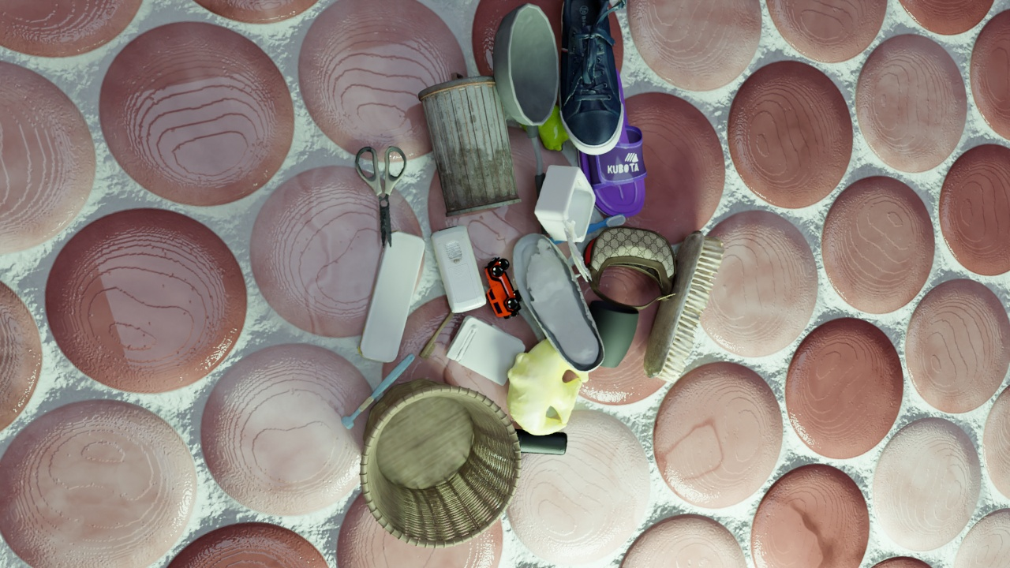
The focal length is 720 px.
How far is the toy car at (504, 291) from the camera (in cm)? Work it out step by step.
Endpoints: (491, 260), (509, 318)
Physical size ≈ 10.0 cm
Size in the image = √((509 - 491)² + (318 - 260)²) = 61 px
Depth = focal length × physical size / size in the image = 720 × 10.0 / 61 = 118.0 cm
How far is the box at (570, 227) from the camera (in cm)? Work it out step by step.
Endpoints: (583, 172), (579, 274)
Physical size ≈ 16.3 cm
Size in the image = √((583 - 579)² + (274 - 172)²) = 102 px
Depth = focal length × physical size / size in the image = 720 × 16.3 / 102 = 115.1 cm
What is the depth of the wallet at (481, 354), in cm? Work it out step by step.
Endpoints: (455, 334), (514, 364)
Physical size ≈ 10.8 cm
Size in the image = √((514 - 455)² + (364 - 334)²) = 66 px
Depth = focal length × physical size / size in the image = 720 × 10.8 / 66 = 117.8 cm
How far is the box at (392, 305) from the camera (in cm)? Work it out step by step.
Endpoints: (408, 233), (376, 361)
Physical size ≈ 21.0 cm
Size in the image = √((408 - 376)² + (361 - 233)²) = 132 px
Depth = focal length × physical size / size in the image = 720 × 21.0 / 132 = 114.5 cm
